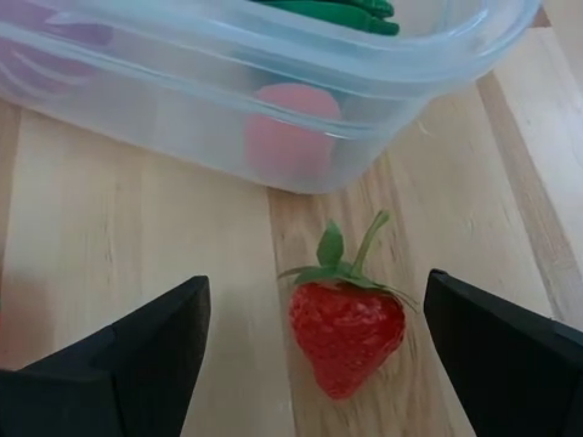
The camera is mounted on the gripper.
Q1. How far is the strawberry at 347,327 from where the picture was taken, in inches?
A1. 4.0 inches

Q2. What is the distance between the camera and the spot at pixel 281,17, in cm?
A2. 5.7 centimetres

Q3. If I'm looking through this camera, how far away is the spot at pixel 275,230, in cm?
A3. 13.4 centimetres

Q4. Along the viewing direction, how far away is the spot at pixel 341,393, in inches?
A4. 4.4 inches

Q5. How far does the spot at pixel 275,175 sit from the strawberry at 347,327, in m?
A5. 0.050 metres

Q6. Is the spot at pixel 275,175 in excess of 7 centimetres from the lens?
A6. yes

